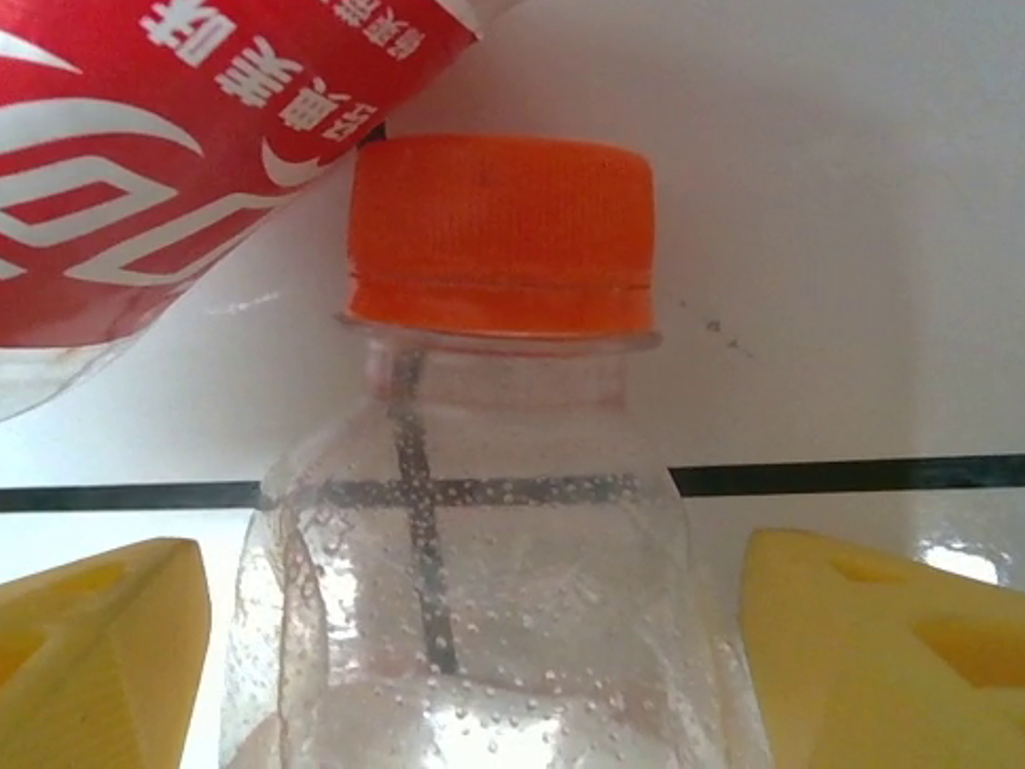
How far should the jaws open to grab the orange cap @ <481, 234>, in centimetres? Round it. ~2 cm
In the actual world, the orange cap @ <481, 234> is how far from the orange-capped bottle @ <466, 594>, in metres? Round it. ~0.03 m
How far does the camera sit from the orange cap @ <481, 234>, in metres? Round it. ~0.08 m
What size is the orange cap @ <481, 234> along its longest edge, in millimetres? ~31 mm
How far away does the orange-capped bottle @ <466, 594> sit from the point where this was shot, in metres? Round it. ~0.08 m
